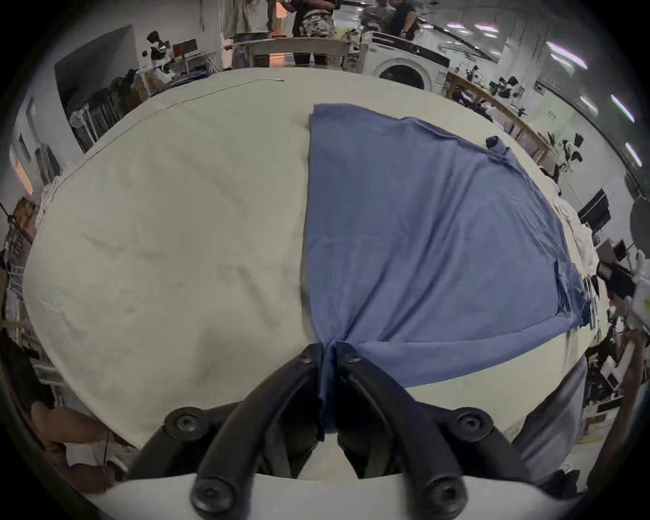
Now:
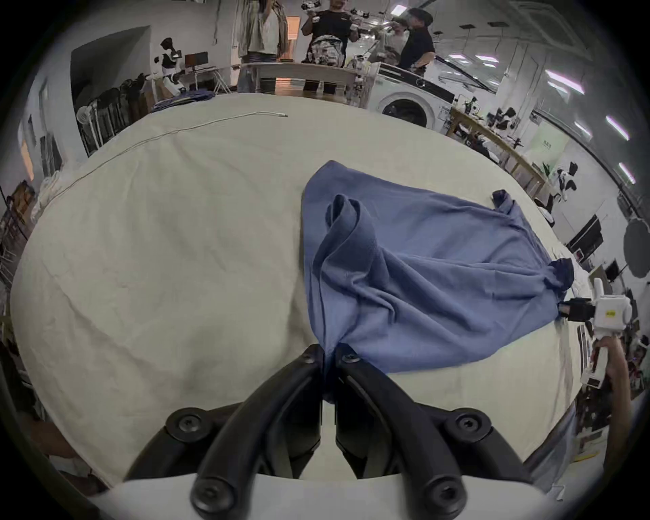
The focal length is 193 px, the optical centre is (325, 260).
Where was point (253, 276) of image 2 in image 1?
[261, 178]
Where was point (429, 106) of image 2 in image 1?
[425, 71]
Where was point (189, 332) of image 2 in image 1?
[202, 224]
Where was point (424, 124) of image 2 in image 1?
[421, 87]
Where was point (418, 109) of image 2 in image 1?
[414, 74]
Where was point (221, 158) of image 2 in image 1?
[228, 112]
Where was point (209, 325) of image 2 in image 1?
[221, 215]
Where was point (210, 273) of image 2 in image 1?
[223, 180]
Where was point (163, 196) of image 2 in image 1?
[179, 143]
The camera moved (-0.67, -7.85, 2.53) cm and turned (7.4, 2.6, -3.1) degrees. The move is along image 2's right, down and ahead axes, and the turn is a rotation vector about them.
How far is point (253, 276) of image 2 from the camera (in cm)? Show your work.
Same point in image 1: (261, 178)
Lens distortion: too large to triangulate
Depth: about 16.2 cm
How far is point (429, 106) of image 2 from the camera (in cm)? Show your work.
Same point in image 1: (425, 71)
Lens distortion: too large to triangulate
Depth: about 93.0 cm
